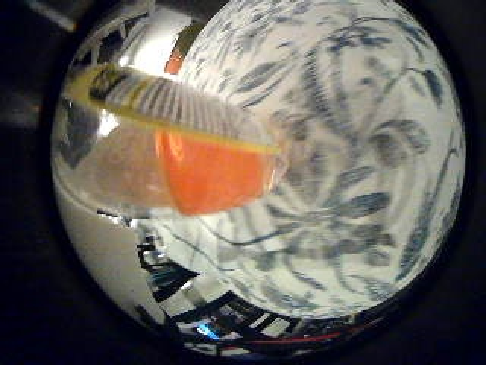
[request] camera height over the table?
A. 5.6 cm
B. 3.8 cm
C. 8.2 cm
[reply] C. 8.2 cm
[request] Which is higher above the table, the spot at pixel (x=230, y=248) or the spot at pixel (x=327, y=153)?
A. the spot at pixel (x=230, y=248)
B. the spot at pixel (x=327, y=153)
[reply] A. the spot at pixel (x=230, y=248)
